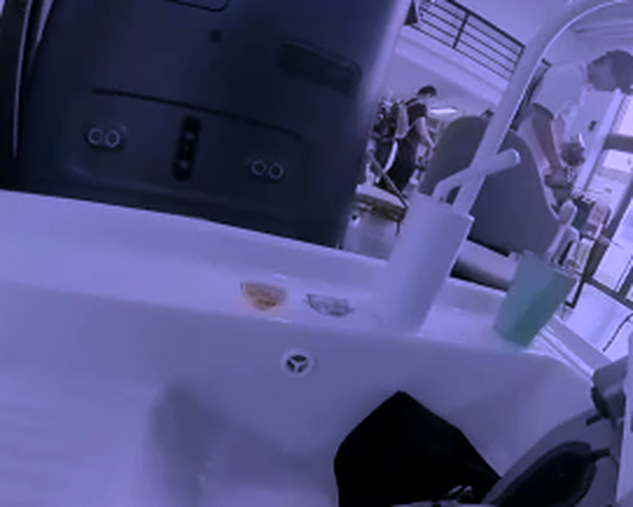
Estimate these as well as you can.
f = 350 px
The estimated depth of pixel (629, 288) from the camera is 392.1 cm.
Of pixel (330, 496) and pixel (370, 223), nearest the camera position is pixel (330, 496).
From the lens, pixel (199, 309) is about 25.7 cm away.
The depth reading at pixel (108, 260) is 28.5 cm.
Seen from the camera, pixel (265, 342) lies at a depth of 26.6 cm.
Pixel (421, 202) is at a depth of 27.7 cm.
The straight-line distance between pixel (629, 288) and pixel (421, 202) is 582.5 cm.
